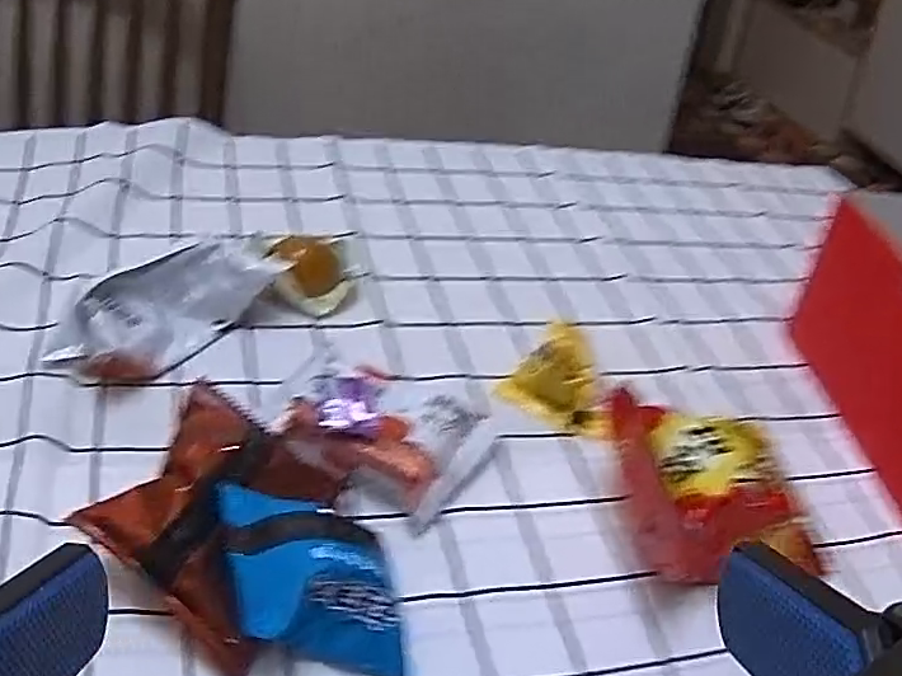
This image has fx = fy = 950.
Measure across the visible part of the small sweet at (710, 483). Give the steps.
Real size ~ 7.0 cm
Edges: (622, 499), (780, 471)
Size in pixels = sqrt((780 - 622)**2 + (499 - 471)**2) = 160 px
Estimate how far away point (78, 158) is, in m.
0.630
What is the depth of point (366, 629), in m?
0.336
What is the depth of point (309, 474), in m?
0.386
